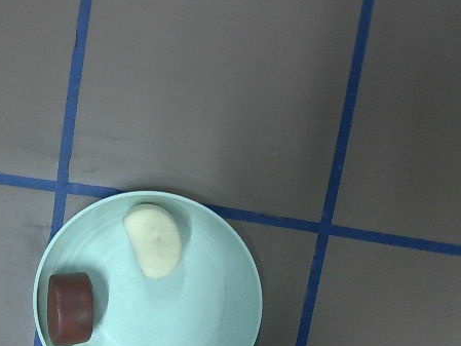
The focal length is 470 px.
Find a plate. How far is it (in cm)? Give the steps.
Position in the image: (174, 337)
Endpoints: (34, 301), (261, 301)
Apparent span = 261 - 34 = 227 px
Real span ≈ 19.9 cm
Depth = focal length * real span / apparent span = 470 * 19.9 / 227 = 41.2 cm
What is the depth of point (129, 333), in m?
0.440
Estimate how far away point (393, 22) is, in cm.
41.3
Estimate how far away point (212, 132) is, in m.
0.423
